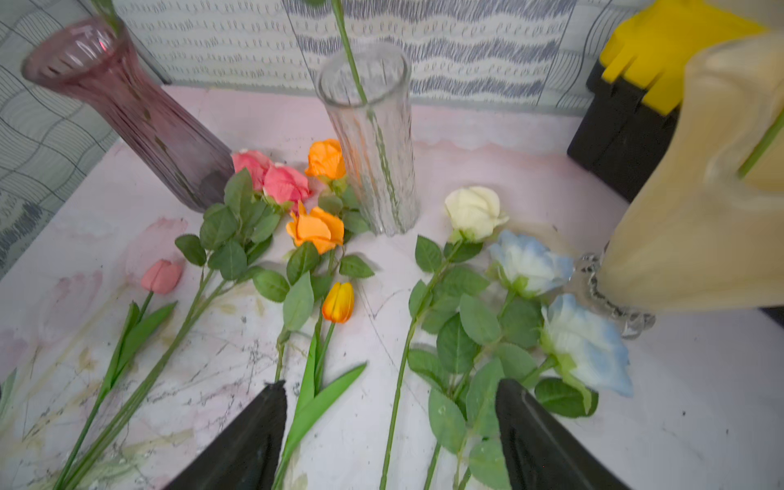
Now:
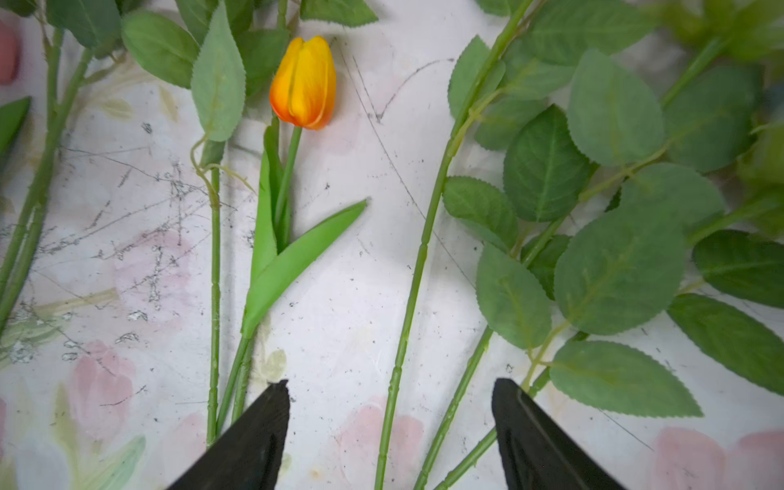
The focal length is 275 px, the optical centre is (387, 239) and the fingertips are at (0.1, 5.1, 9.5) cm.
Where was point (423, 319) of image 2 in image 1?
[400, 443]
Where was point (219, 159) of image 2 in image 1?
[287, 339]
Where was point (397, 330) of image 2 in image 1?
[383, 450]
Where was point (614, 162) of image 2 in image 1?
[483, 342]
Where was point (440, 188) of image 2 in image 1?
[406, 355]
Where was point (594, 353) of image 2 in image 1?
[487, 449]
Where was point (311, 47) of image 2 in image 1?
[344, 287]
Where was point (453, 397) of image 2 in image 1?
out of view
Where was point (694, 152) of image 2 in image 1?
[519, 337]
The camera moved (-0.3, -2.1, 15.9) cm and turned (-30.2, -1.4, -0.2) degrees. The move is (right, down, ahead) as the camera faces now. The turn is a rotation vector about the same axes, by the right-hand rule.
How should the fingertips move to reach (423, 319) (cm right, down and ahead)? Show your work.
In image 1: (400, 443)
Lens distortion: small, but non-square pixels can throw off triangulation
Estimated depth ≈ 17.2 cm
Right of the camera ≈ 2.2 cm
Down from the camera ≈ 4.7 cm
Offset = (right, down, depth) - fingertips = (2.2, 4.7, 17.2) - (0.1, 5.1, 9.5) = (2.1, -0.4, 7.7) cm
Is that point where the fingertips would close? no
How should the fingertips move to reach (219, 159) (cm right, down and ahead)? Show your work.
In image 1: (287, 339)
Lens distortion: small
Without the rotation = (287, 339) rotated by (30.2, 1.4, 0.2) degrees = (299, 189)
Parallax in x = 299 - 219 = 80 px
Pixels from centre = 299 - 387 = -88 px
Depth = (focal length · move right - pixels from centre · move ahead) / parallax = (275 · (-0.3) - (-88) · 15.9) / 80 = (-82.5 - (-1399.2)) / 80 = 1316.7 / 80 = 16.5 cm
Right of the camera ≈ -10.1 cm
Down from the camera ≈ -4.5 cm
Offset = (right, down, depth) - fingertips = (-10.1, -4.5, 16.5) - (0.1, 5.1, 9.5) = (-10.2, -9.6, 7.0) cm
Is that point where the fingertips would close? no
